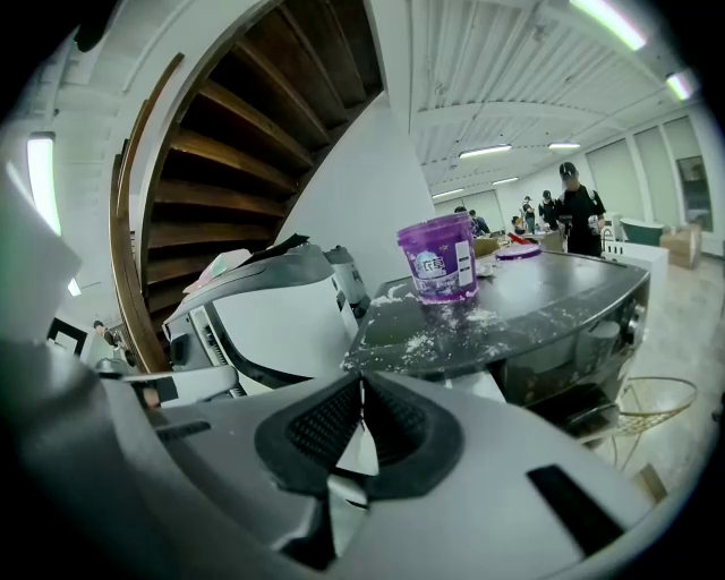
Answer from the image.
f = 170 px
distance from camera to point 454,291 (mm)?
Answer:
310
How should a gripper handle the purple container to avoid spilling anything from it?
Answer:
Grip its sides gently and keep it upright
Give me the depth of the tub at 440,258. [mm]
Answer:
298
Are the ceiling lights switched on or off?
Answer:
Switched on
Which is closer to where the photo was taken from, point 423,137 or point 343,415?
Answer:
point 343,415
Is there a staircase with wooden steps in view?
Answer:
Yes, a staircase with dark wooden steps is in the upper left.
